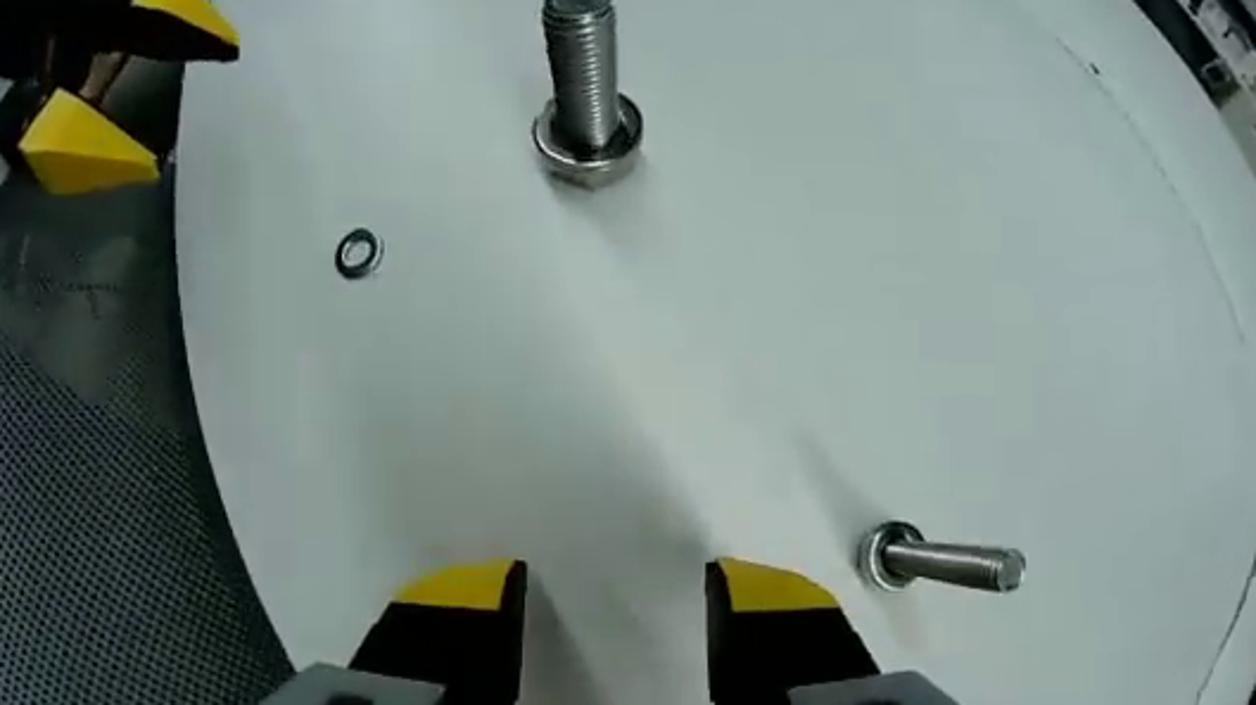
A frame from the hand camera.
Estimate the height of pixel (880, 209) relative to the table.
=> 0.0 cm
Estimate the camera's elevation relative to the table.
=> 14.5 cm
